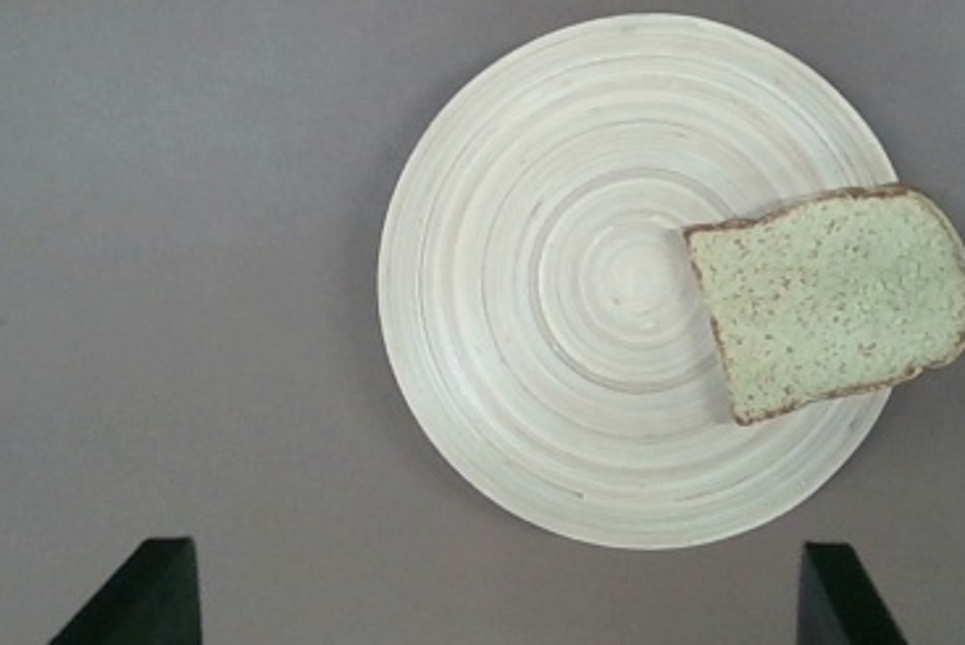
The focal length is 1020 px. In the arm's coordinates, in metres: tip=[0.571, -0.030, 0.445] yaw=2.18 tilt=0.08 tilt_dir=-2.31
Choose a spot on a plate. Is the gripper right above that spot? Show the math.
Plate: at (545, 330)
Going straight down, the gripper lands at: (561, 315)
Error right in the picture ≈ -0.009 m
Error up in the picture ≈ -0.008 m
Picture right, in the arm's axes = (cos(yaw), sin(yaw)) = (cos(2.18), sin(2.18)) = (-0.572, 0.820)
Picture up, in the arm's axes = (-sin(yaw), cos(yaw)) = (-0.820, -0.572)
Move = error right * picture right + error up * picture up = -0.009 * (-0.572, 0.820) + (-0.008) * (-0.820, -0.572) = (0.012, -0.003) m
Goal = tip + move = (0.571, -0.030) + (0.012, -0.003) = (0.583, -0.033) m
Length of the move = sqrt(0.012^2 + (-0.003)^2) = 0.012 m
Lined up (within 0.02 m)? 0.012 < 0.02, so yes
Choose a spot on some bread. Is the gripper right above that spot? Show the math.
Bread: at (837, 296)
Going straight down, the gripper lands at: (561, 315)
Error right in the picture ≈ 0.153 m
Error up in the picture ≈ 0.013 m
Picture right, in the arm's axes = (cos(yaw), sin(yaw)) = (cos(2.18), sin(2.18)) = (-0.572, 0.820)
Picture up, in the arm's axes = (-sin(yaw), cos(yaw)) = (-0.820, -0.572)
Move = error right * picture right + error up * picture up = 0.153 * (-0.572, 0.820) + 0.013 * (-0.820, -0.572) = (-0.098, 0.118) m
Goal = tip + move = (0.571, -0.030) + (-0.098, 0.118) = (0.473, 0.088) m
Length of the move = sqrt((-0.098)^2 + 0.118^2) = 0.153 m
Lined up (within 0.02 m)? 0.153 >= 0.02, so no
